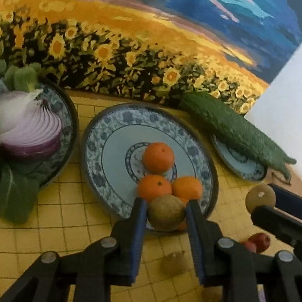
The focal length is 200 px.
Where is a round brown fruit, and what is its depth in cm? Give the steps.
Location: (166, 212)
Opposite edges: (166, 194), (166, 231)
Apparent size = 231 - 194 = 37 px
Physical size ≈ 2.3 cm
Distance = focal length * physical size / apparent size = 200 * 2.3 / 37 = 12.4 cm
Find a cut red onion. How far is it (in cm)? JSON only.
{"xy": [26, 129], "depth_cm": 13.2}
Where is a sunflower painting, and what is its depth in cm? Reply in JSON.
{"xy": [140, 29], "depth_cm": 21.5}
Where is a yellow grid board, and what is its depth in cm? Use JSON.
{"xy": [20, 243], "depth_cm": 12.4}
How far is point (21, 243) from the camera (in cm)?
12.5
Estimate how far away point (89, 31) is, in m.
0.197
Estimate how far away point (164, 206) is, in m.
0.117
